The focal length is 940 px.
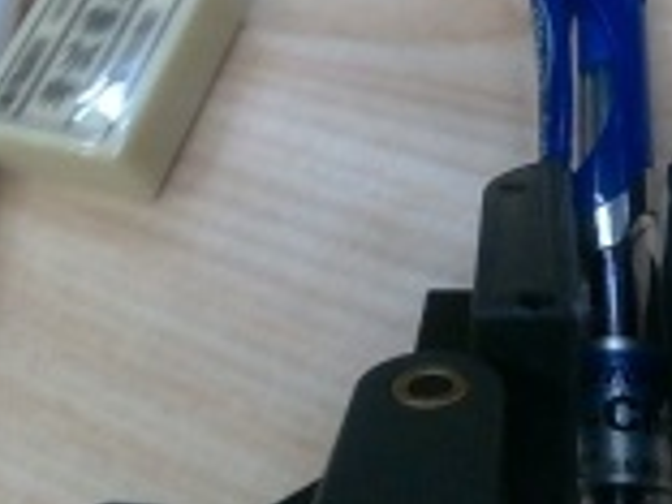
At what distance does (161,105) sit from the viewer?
125 millimetres

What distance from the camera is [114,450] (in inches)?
4.55

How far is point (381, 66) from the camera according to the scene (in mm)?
131

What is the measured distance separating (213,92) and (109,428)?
47 millimetres

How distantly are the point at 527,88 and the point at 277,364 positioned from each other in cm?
4.6

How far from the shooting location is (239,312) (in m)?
0.12

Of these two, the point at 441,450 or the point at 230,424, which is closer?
the point at 441,450

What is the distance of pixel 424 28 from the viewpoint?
0.436 feet

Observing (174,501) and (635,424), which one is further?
(174,501)

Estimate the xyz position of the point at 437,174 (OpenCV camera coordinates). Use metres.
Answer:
(0.013, -0.010, 0.122)

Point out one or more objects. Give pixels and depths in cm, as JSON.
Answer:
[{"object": "blue ballpoint pen", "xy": [592, 36], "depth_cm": 10.4}, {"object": "small cream eraser", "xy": [105, 71], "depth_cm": 12.4}]

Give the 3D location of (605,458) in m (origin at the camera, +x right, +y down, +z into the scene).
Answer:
(0.024, 0.019, 0.083)

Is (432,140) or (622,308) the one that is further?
(432,140)

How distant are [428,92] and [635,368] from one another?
56 millimetres

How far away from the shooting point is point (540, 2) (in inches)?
4.53

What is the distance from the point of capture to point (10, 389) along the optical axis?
122mm

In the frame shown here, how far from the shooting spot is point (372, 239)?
0.12 metres
